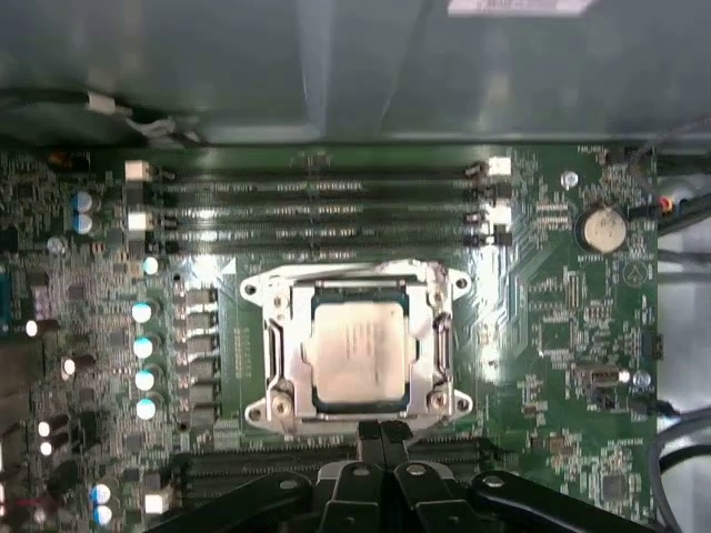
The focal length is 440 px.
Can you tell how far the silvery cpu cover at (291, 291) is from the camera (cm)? roughly 19.2 centimeters
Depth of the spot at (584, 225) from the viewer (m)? roughly 0.198 meters
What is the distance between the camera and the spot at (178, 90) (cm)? roughly 14.1 centimeters
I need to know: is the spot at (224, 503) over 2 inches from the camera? yes
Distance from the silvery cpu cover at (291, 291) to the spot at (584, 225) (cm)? roughly 13.5 centimeters
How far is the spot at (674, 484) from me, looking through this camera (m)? roughly 0.225 meters
